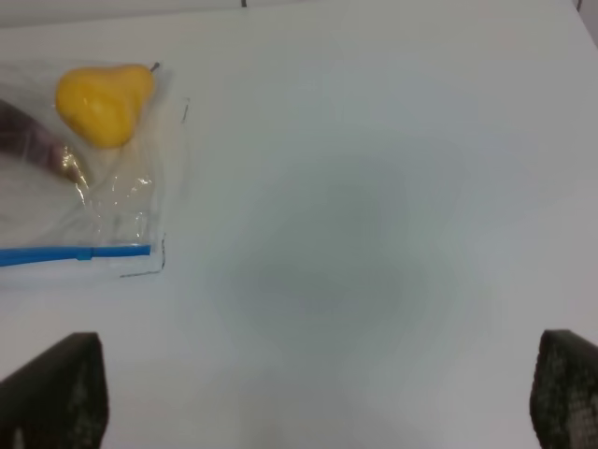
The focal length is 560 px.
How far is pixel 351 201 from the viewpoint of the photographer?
1.561 feet

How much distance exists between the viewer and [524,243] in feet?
1.428

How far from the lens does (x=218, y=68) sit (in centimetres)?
59.6

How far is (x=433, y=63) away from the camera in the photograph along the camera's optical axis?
56.5 cm

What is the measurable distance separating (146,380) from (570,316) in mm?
303

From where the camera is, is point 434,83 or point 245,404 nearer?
point 245,404

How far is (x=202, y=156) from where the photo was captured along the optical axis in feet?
1.723

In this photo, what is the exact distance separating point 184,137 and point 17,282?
0.195 meters

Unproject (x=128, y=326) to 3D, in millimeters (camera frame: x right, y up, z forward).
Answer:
(-128, -75, 431)

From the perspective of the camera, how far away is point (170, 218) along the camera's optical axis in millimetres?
488

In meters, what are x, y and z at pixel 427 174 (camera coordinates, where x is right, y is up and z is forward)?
(0.112, 0.046, 0.483)

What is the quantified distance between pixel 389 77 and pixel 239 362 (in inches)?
12.54

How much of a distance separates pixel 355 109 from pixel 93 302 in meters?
0.290

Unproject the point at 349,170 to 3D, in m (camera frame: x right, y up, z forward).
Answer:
(0.047, 0.051, 0.495)

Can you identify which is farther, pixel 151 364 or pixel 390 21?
pixel 390 21

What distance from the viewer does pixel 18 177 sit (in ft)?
1.737

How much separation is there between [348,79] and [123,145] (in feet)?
0.747

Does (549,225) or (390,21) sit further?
(390,21)

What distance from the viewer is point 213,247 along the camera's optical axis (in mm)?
464

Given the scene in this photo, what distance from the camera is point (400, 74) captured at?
1.835 ft

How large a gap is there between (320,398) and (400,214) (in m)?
0.165
